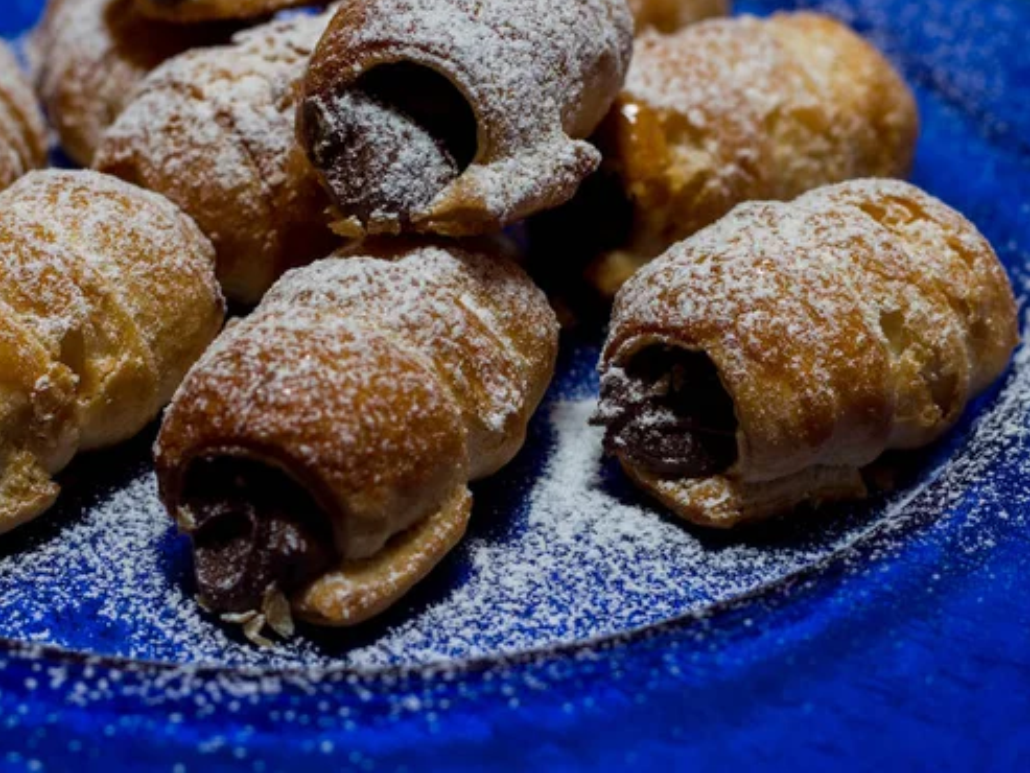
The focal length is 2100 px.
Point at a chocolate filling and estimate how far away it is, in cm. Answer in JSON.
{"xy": [393, 143], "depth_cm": 31.2}
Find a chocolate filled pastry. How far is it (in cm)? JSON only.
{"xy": [801, 347], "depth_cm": 30.7}
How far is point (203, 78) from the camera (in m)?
0.353
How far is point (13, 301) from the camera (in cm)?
30.7
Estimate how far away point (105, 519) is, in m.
0.322
